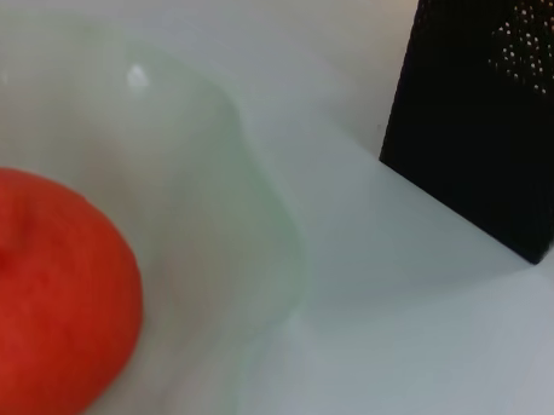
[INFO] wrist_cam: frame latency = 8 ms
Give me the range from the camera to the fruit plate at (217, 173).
0.234 metres.
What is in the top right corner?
A black object with small holes
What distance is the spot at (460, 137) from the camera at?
Close to 0.258 metres.
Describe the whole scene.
A round red object sits in a pale green, wavy-edged dish on the left. A black object with a pattern of small holes stands at the top right. Both are on a plain white surface.
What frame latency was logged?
The logged frame latency was 8 ms.
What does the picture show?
A close view of a red, rounded object in a pale translucent dish, with a black perforated object nearby on a white surface.
